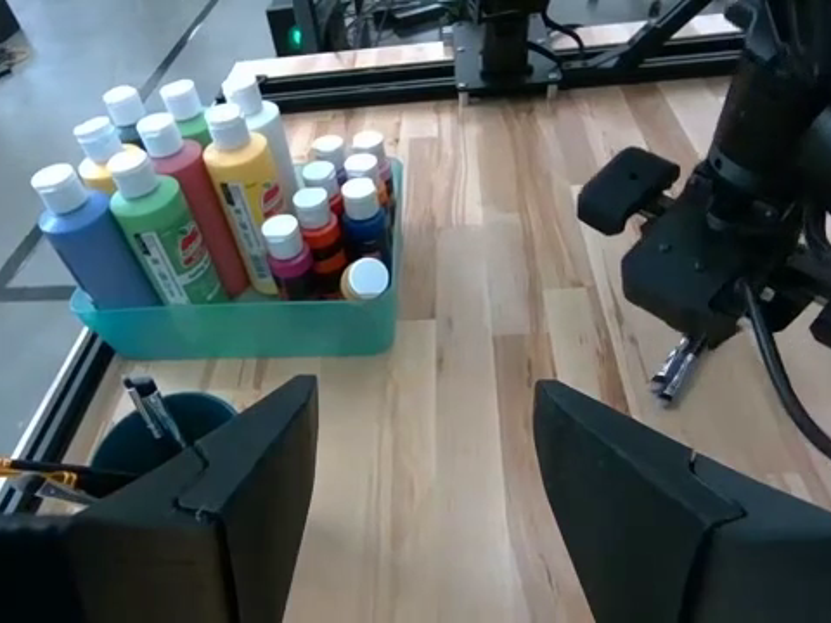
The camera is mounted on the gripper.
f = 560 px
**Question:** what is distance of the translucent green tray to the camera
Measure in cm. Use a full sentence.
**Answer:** The depth at the translucent green tray is 42.2 centimeters.

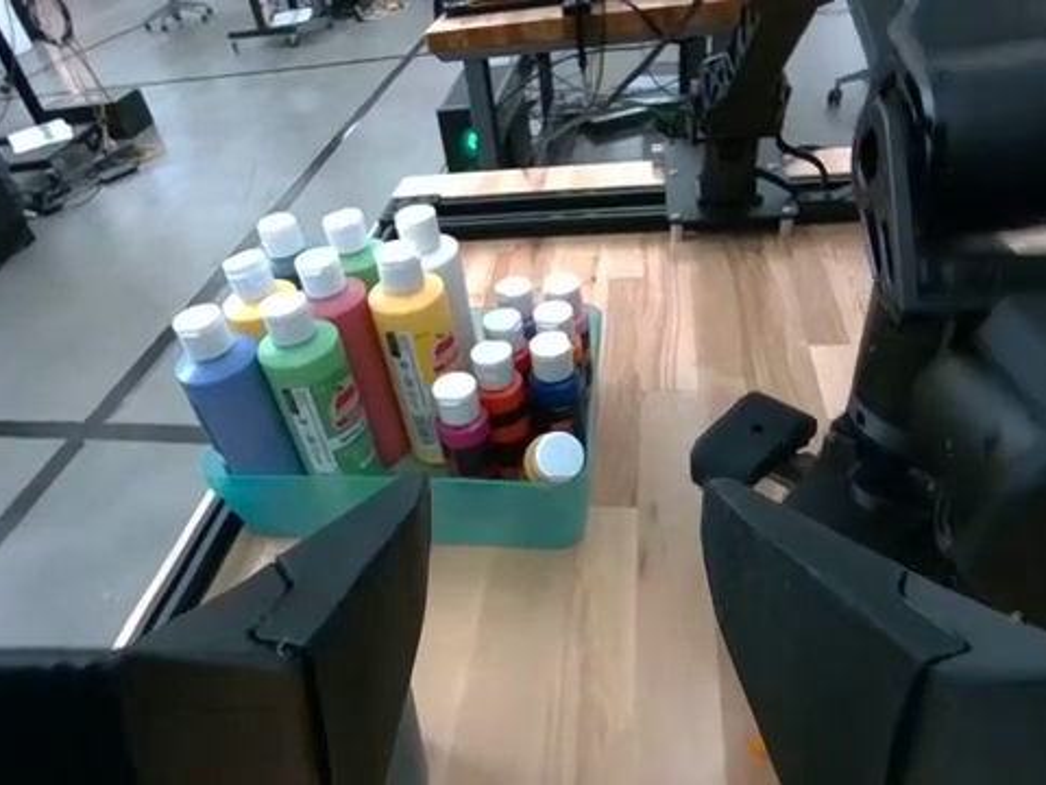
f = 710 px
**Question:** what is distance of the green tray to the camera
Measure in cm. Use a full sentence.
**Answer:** The depth at the green tray is 42.8 centimeters.

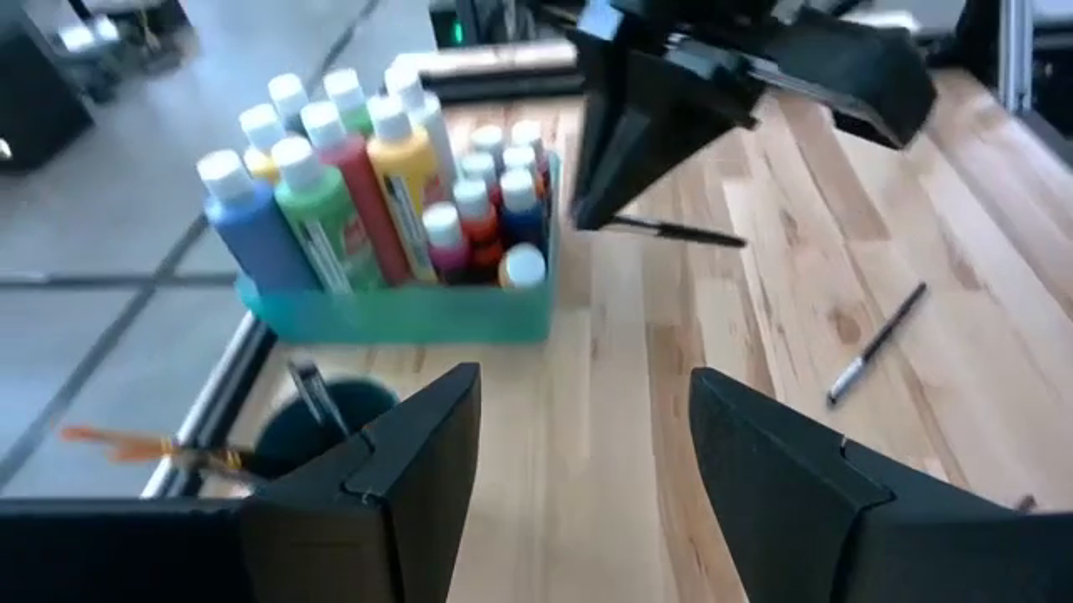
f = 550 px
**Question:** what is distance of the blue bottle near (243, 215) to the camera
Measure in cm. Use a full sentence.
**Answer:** The depth at the blue bottle near (243, 215) is 37.2 centimeters.

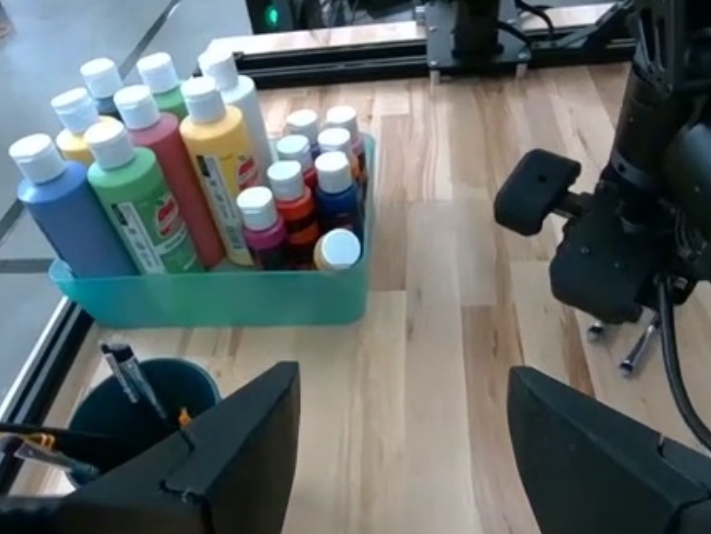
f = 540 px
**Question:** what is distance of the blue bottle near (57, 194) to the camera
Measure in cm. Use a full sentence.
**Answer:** The depth at the blue bottle near (57, 194) is 36.9 centimeters.

